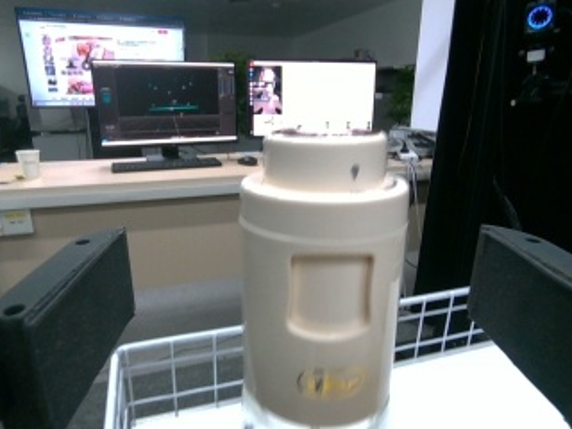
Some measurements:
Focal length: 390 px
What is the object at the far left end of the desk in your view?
A paper cup
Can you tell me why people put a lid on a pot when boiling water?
A lid traps heat, so the water boils faster.
distance from camera to the desk seen at column 70, row 183? Round it.
about 1.3 metres
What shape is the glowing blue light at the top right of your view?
Round
How far is the paper cup seen at column 27, row 163 from me, looking through this camera? Round it.
about 1.3 metres
What's the length of the vector from the desk seen at column 70, row 183 to the paper cup seen at column 27, row 163? Round it.
about 0.2 metres
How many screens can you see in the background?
Three screens
Depth estimate for the cream-capped bottle seen at column 322, row 269, please. Round it.
about 0.1 metres
